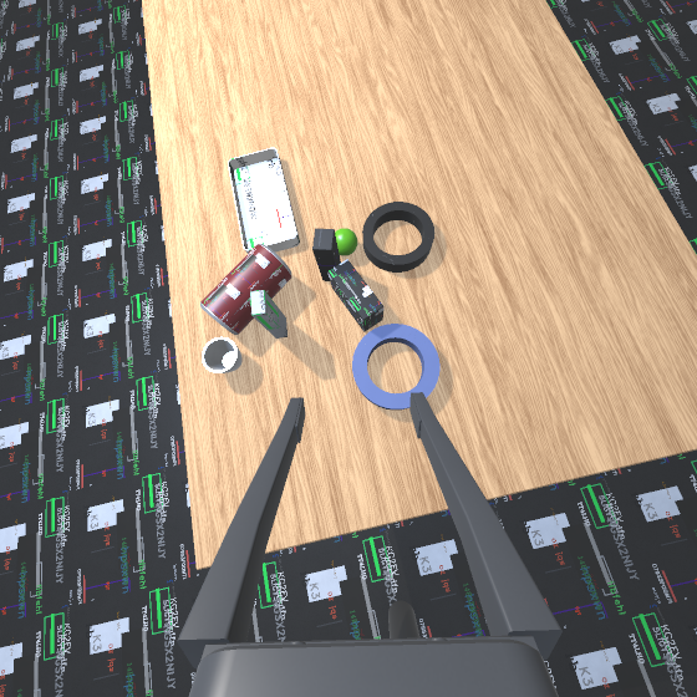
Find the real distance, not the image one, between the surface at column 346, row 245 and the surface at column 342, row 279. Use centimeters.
6.7

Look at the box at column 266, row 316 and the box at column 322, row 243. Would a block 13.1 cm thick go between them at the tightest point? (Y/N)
N

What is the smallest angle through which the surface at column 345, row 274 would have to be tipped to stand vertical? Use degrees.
90

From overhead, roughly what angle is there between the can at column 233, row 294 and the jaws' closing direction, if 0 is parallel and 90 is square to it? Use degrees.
47

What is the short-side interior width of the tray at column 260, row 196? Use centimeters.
8.2

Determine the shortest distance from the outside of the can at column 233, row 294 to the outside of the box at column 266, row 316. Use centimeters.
1.4

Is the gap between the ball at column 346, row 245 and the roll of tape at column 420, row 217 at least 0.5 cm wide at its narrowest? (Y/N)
Y

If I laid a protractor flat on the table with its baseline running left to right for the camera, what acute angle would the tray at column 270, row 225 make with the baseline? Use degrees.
76

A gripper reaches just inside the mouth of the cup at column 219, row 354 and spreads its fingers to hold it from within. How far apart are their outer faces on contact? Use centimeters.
4.2

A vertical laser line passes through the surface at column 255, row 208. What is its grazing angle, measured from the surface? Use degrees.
90

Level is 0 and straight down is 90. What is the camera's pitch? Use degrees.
75

